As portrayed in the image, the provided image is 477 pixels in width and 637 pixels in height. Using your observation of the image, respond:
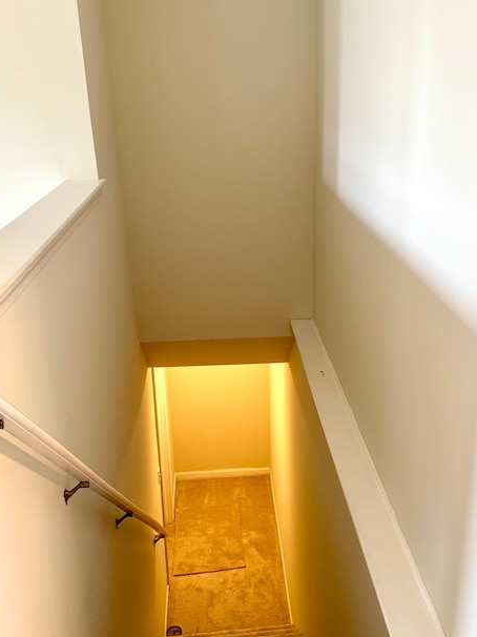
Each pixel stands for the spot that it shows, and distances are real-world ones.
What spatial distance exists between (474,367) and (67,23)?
2267 millimetres

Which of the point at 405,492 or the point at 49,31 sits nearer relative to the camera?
the point at 405,492

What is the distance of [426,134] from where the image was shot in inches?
69.5

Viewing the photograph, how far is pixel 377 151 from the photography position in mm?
2301

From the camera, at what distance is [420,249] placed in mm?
1848

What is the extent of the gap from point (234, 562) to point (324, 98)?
13.3 feet

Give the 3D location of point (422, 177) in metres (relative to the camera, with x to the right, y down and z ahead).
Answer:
(0.52, -0.40, 1.81)

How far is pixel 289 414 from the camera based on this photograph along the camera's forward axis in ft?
15.3

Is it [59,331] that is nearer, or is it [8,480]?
[8,480]

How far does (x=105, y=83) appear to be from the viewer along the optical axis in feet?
10.8

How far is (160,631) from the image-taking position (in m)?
4.50

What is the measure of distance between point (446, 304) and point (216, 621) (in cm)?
421

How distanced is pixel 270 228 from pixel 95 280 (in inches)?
55.0

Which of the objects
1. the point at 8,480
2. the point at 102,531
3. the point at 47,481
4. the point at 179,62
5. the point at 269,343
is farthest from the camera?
the point at 269,343

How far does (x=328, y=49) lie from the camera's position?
3132 mm

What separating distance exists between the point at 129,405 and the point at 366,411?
1481 millimetres

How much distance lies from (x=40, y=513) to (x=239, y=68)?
262cm

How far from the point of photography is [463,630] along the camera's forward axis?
63.0 inches

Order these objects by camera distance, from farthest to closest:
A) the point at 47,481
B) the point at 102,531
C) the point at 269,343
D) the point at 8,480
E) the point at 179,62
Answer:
the point at 269,343 > the point at 179,62 > the point at 102,531 > the point at 47,481 > the point at 8,480

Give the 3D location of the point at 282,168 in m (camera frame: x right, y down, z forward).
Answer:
(0.25, -0.85, 3.69)

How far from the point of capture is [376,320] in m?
2.40

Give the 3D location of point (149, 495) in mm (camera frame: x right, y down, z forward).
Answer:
(-618, 1233, 4389)

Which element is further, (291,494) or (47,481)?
(291,494)
